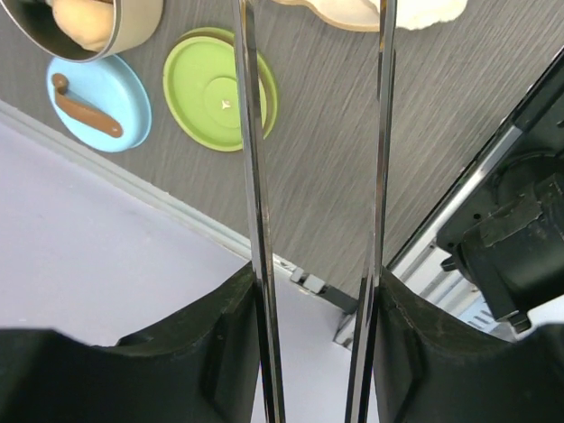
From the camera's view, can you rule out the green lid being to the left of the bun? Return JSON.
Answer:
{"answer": "yes"}
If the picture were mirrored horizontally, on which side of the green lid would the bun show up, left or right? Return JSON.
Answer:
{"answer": "right"}
